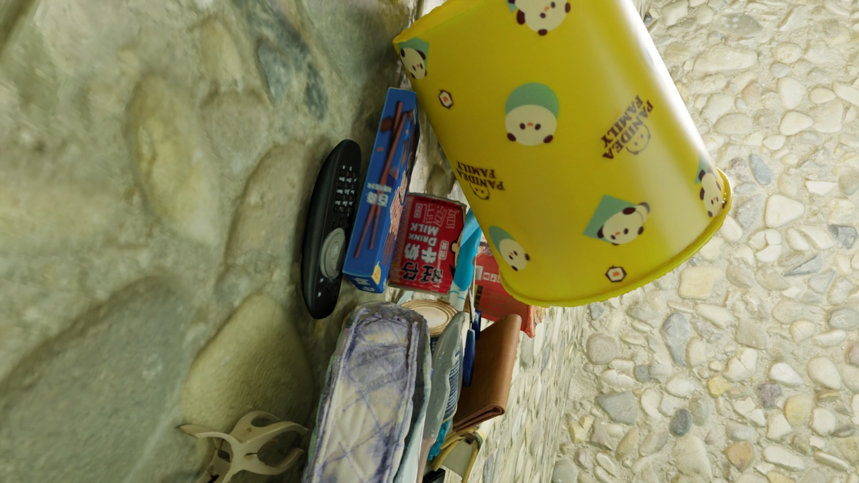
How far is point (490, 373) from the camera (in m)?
0.751
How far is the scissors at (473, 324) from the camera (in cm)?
71.9
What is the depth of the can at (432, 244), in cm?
60.5
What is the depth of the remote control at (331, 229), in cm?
46.3
